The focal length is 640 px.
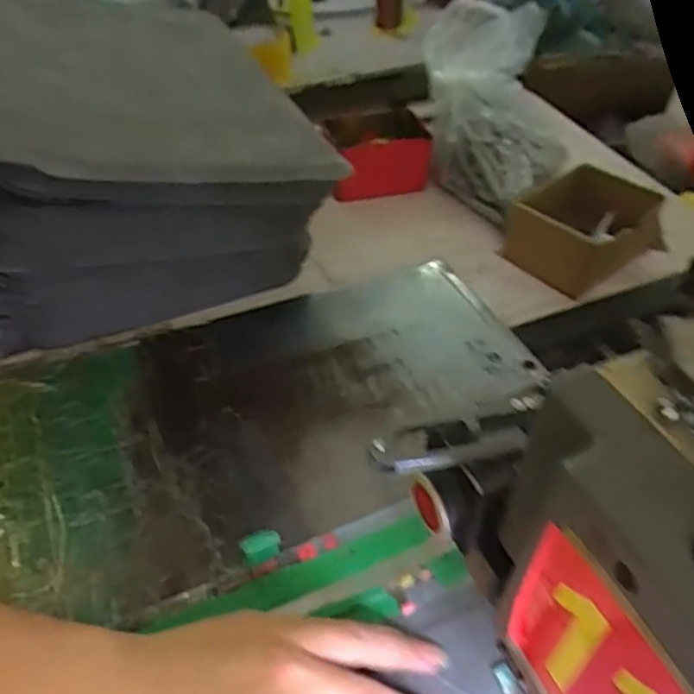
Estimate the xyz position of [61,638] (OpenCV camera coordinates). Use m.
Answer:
(-0.134, 0.136, 0.298)

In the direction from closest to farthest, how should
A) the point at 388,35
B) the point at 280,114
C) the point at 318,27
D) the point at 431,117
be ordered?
the point at 280,114, the point at 431,117, the point at 318,27, the point at 388,35

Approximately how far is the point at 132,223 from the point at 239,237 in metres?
0.084

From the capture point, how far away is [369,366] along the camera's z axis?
50.6 centimetres

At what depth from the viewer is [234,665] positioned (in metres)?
0.283

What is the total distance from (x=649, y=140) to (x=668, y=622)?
0.860 metres

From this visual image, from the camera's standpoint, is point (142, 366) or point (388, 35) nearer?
point (142, 366)

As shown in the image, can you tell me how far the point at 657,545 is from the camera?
15.2 cm

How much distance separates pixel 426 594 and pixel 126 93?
377 millimetres

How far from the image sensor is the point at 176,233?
486 millimetres

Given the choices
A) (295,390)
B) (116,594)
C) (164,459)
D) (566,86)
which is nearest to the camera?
(116,594)

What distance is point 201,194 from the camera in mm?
457

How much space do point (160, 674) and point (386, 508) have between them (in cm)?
17.7

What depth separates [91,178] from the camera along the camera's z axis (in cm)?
41.4

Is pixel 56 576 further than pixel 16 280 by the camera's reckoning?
No

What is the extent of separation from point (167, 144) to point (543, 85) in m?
1.157

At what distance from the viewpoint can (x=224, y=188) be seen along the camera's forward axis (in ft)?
1.511

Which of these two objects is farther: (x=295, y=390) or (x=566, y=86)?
(x=566, y=86)

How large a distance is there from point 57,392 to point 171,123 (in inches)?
8.68

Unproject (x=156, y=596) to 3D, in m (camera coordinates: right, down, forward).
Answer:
(-0.112, 0.146, 0.373)

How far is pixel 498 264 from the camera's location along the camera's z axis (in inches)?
24.40

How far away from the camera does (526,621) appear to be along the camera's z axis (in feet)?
0.671

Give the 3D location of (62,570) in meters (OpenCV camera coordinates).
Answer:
(-0.172, 0.136, 0.385)
